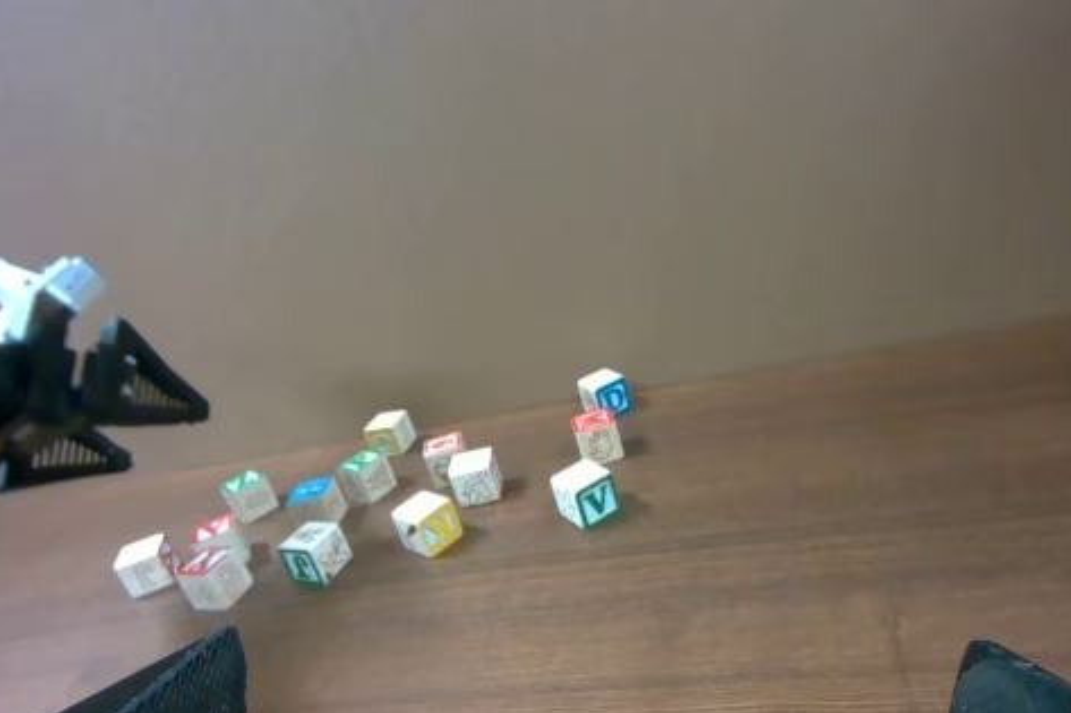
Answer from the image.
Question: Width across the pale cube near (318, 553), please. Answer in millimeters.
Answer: 43mm.

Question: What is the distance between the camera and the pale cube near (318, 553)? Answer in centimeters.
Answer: 46.8cm.

